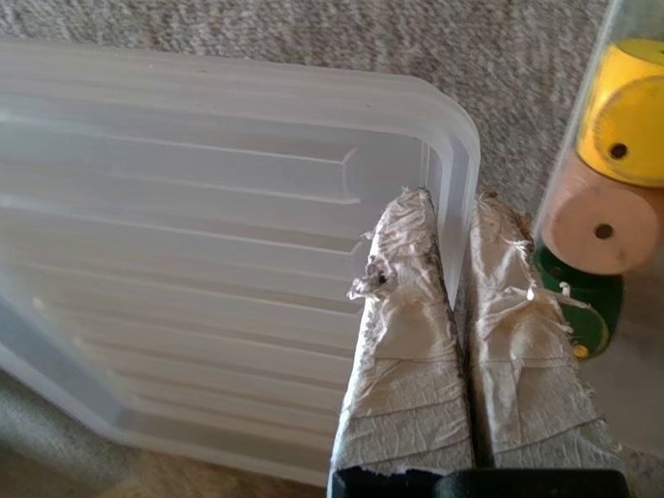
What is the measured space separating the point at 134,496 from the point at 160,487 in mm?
65

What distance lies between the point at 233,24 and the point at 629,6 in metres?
0.212

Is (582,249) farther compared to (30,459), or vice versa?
(30,459)

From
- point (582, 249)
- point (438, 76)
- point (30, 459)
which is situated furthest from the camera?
point (30, 459)

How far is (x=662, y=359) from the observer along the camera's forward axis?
30.7 cm

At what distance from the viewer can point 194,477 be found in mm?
616

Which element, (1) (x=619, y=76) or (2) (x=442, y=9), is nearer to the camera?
(1) (x=619, y=76)

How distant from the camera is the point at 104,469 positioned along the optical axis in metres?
0.689

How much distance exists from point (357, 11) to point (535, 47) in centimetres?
9.5

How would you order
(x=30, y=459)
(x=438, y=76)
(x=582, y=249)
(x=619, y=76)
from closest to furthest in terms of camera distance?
(x=619, y=76), (x=582, y=249), (x=438, y=76), (x=30, y=459)

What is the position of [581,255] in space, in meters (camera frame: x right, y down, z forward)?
(0.119, 0.003, 0.248)

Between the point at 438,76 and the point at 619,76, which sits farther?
the point at 438,76

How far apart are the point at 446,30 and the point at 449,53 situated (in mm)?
11

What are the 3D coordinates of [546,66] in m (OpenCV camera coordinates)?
(0.108, -0.092, 0.261)

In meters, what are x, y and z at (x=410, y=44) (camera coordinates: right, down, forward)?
(0.042, -0.108, 0.285)

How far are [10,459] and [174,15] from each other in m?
0.690

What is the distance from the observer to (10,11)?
387 mm

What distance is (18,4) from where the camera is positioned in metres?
0.382

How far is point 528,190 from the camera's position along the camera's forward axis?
0.296 meters

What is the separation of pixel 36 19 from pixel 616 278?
39.4 cm

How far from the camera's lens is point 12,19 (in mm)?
390

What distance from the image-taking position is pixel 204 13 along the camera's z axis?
0.326 meters

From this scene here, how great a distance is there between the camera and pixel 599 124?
217 mm
